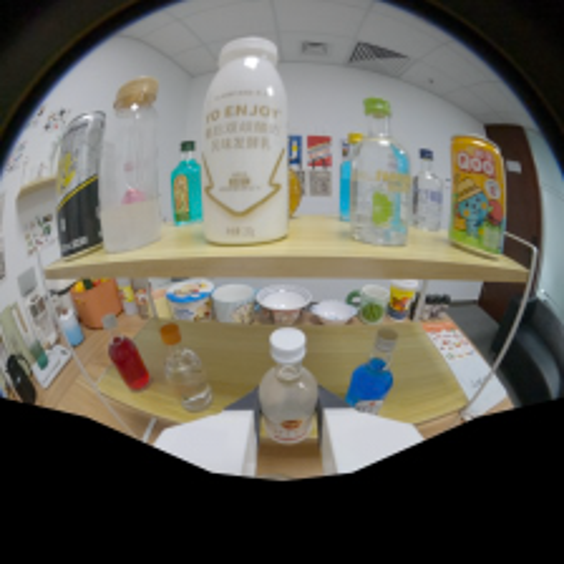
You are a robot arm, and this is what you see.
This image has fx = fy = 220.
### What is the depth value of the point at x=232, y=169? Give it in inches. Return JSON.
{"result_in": 3.9}

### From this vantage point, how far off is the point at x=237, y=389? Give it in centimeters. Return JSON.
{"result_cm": 22.3}

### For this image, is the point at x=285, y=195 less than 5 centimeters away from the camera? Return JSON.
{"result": false}

